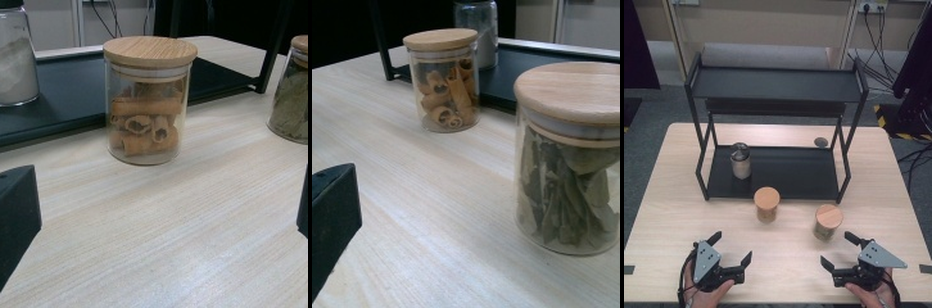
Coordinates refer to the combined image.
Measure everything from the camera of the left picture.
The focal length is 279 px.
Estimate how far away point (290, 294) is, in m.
0.136
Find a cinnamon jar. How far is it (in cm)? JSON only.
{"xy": [150, 99], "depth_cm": 19.3}
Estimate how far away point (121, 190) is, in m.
0.193
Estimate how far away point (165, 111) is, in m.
0.200
